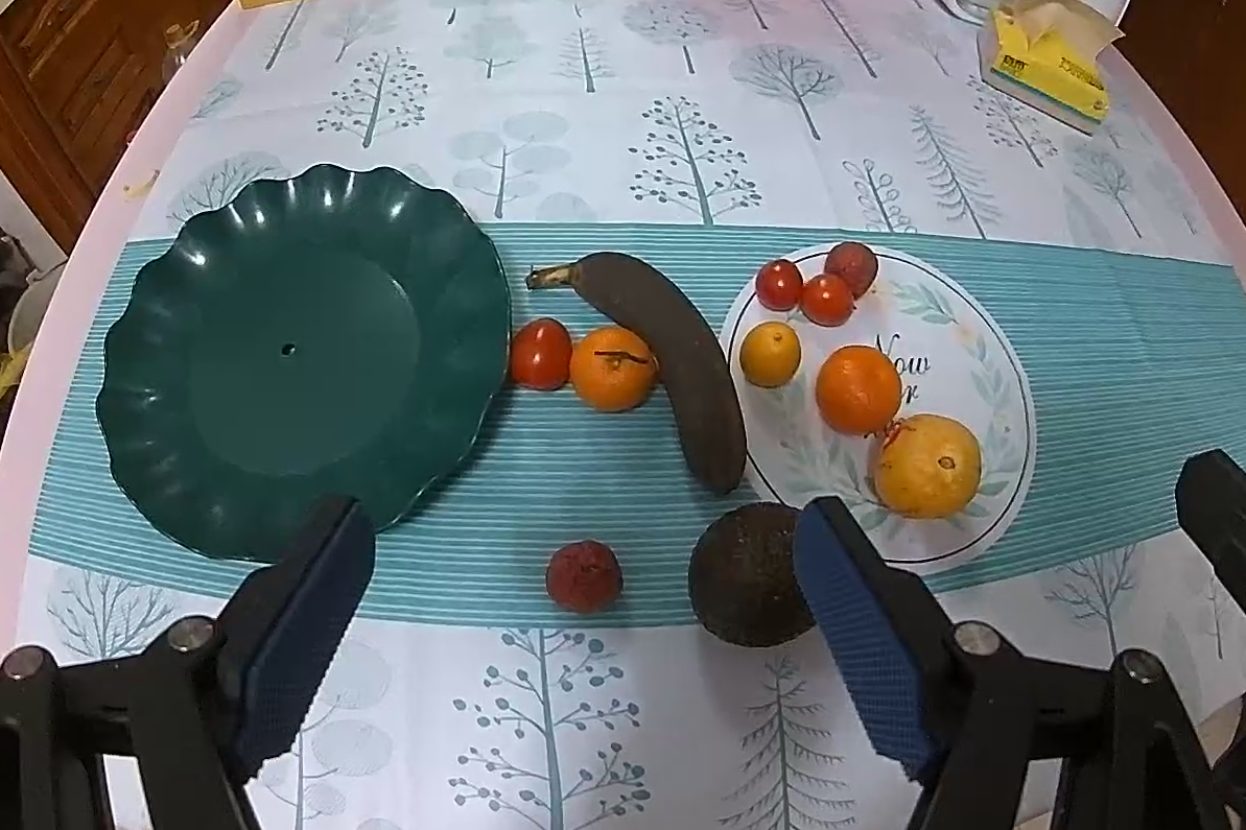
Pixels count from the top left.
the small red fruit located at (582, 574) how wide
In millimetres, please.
Edge to edge, the small red fruit located at (582, 574) spans 31 mm.

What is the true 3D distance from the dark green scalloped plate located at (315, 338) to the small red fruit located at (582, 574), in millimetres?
From the dark green scalloped plate located at (315, 338) to the small red fruit located at (582, 574) it is 189 mm.

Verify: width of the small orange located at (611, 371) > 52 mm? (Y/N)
N

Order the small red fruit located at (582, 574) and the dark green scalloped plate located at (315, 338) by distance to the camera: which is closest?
Of the small red fruit located at (582, 574) and the dark green scalloped plate located at (315, 338), nearest the camera position is the small red fruit.

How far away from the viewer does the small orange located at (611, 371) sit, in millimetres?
The range from the camera to the small orange located at (611, 371) is 290 mm.

